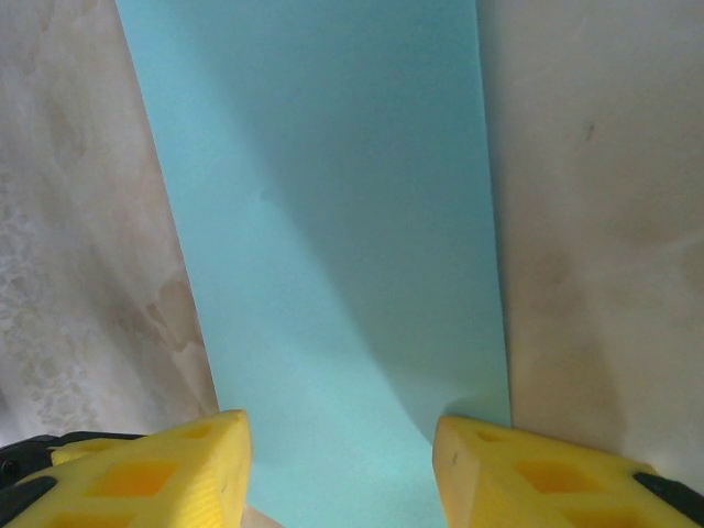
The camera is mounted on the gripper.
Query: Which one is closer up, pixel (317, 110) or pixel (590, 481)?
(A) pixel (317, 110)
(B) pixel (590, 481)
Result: (B)
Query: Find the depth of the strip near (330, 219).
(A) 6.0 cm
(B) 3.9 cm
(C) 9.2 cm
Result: (C)
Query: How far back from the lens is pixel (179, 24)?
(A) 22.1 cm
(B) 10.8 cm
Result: (B)
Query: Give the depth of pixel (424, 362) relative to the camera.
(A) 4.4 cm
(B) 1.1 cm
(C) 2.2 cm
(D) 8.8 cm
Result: (D)
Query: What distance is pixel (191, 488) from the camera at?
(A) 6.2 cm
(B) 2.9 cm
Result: (A)
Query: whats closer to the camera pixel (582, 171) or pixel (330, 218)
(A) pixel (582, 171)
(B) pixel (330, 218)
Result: (A)
